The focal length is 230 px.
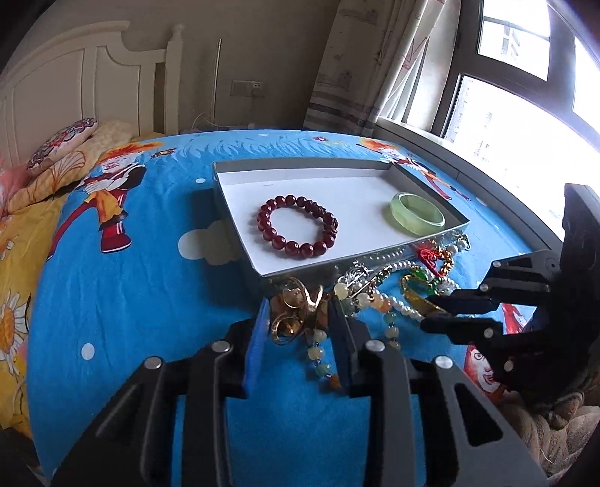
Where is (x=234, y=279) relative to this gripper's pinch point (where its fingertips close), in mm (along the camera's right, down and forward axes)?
(-47, -11, 33)

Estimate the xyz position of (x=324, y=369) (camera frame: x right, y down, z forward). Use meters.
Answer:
(0.015, 0.072, 0.121)

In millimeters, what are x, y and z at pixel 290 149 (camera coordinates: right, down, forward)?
(-15, -174, 392)

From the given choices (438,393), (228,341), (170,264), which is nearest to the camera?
(438,393)

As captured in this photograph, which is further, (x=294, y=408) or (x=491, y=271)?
(x=491, y=271)

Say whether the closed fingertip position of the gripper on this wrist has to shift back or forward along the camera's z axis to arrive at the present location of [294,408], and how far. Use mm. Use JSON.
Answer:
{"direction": "back", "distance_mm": 27}

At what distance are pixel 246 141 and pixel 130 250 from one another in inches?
12.17

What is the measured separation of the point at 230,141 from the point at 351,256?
349 millimetres

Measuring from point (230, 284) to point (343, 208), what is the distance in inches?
6.18

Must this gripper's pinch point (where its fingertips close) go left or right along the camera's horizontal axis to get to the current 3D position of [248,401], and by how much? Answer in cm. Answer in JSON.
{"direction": "left", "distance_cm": 2.7}

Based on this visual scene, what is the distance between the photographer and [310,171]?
29.8cm

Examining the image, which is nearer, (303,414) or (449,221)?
(303,414)

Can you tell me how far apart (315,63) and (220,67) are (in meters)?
0.502

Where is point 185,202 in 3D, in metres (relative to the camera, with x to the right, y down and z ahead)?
(-0.121, -0.047, 0.223)

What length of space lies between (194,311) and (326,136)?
0.500 meters

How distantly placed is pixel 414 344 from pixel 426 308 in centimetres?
2.8

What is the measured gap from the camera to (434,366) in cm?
6.2

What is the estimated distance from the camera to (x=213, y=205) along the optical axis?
0.741 ft

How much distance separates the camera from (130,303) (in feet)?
0.419

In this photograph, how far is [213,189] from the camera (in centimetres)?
24.9

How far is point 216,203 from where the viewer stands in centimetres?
22.6

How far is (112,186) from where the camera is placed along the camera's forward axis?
0.225 meters

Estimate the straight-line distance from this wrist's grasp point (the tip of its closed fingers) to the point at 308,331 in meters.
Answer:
0.020

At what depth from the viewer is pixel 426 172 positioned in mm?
478

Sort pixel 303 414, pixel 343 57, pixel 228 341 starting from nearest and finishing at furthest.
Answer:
pixel 228 341 < pixel 303 414 < pixel 343 57

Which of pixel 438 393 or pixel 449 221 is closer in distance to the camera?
pixel 438 393

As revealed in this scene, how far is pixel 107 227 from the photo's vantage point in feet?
0.571
